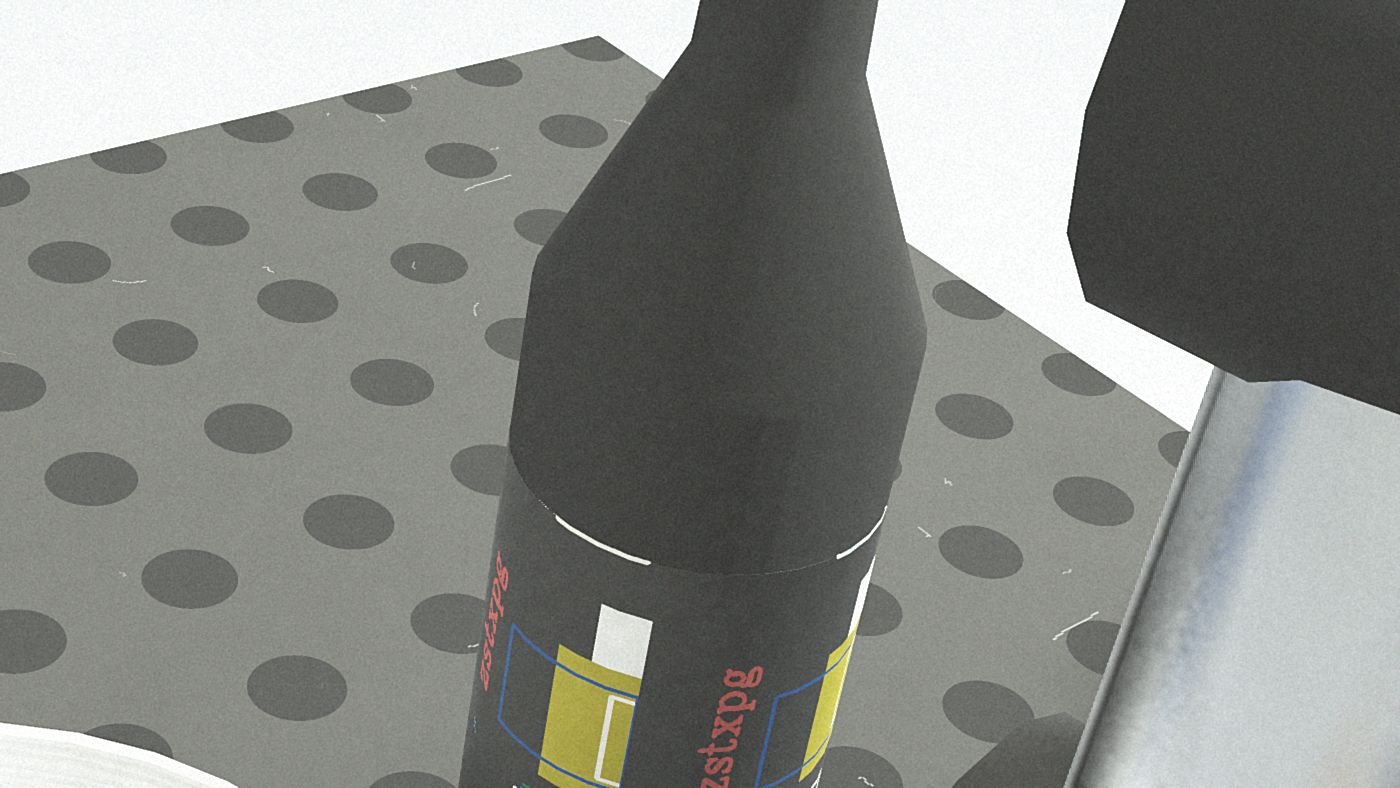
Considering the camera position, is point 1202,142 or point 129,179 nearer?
point 1202,142

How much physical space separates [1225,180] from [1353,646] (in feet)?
0.171

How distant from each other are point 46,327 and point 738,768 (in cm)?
35.0

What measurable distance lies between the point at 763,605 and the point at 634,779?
49 millimetres

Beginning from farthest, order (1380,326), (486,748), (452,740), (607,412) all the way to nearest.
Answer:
1. (452,740)
2. (486,748)
3. (607,412)
4. (1380,326)

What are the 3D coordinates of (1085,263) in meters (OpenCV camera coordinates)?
(0.040, -0.014, 0.263)

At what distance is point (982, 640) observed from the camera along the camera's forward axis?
27.87 inches

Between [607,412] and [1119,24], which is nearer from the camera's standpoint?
[1119,24]

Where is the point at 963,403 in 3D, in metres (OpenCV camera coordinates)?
(0.085, 0.003, 0.809)

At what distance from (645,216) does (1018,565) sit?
0.323 meters

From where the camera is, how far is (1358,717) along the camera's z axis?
261 mm

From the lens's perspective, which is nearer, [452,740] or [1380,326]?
[1380,326]

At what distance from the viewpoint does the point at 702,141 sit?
0.440m

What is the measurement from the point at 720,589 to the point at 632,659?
2.4cm

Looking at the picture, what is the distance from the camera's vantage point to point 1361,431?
9.87 inches

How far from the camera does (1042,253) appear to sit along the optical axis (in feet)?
8.051

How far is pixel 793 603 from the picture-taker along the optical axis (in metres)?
0.475

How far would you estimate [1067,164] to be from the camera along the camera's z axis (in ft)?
8.604

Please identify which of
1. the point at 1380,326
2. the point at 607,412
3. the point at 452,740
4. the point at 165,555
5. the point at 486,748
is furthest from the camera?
the point at 165,555

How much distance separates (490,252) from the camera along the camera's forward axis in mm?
841

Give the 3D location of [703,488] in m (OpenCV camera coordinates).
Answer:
(0.001, 0.017, 0.455)

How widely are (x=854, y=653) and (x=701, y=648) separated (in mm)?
224

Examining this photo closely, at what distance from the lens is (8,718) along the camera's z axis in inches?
24.40
